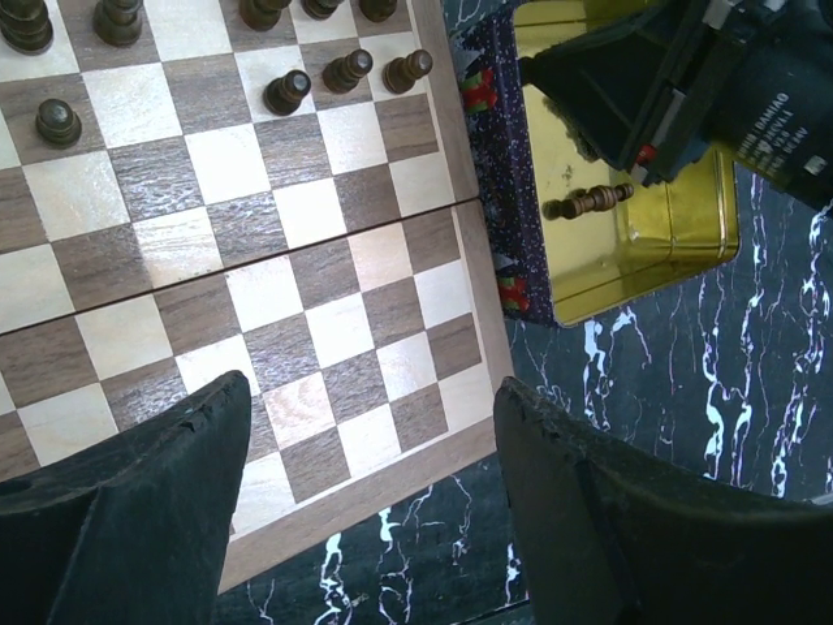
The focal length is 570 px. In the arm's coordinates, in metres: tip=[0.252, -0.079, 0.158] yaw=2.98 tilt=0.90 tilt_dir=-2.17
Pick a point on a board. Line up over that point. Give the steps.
Board: pixel (233, 237)
Spot straight below the gripper: (249, 335)
Gap right in the image ≈ -0.006 m
Gap up in the image ≈ 0.044 m
Image right, in the arm's axes = (cos(yaw), sin(yaw)) = (cos(2.98), sin(2.98)) = (-0.987, 0.161)
Image up, in the arm's axes = (-sin(yaw), cos(yaw)) = (-0.161, -0.987)
Move = gap right × image right + gap up × image up = -0.006 × (-0.987, 0.161) + 0.044 × (-0.161, -0.987) = (-0.001, -0.044) m
Goal = tip + move = (0.252, -0.079) + (-0.001, -0.044) = (0.251, -0.123) m
Length of the move = √((-0.001)² + (-0.044)²) = 0.044 m
Already lined up (within 0.02 m)? 0.044 ≥ 0.02, so no
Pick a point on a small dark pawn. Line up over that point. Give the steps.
Small dark pawn: pixel (286, 90)
Spot straight below the gripper: (249, 335)
Gap right in the image ≈ 0.011 m
Gap up in the image ≈ 0.102 m
Image right, in the arm's axes = (cos(yaw), sin(yaw)) = (cos(2.98), sin(2.98)) = (-0.987, 0.161)
Image up, in the arm's axes = (-sin(yaw), cos(yaw)) = (-0.161, -0.987)
Move = gap right × image right + gap up × image up = 0.011 × (-0.987, 0.161) + 0.102 × (-0.161, -0.987) = (-0.027, -0.099) m
Goal = tip + move = (0.252, -0.079) + (-0.027, -0.099) = (0.225, -0.178) m
Length of the move = √((-0.027)² + (-0.099)²) = 0.103 m
Already lined up (within 0.02 m)? 0.103 ≥ 0.02, so no
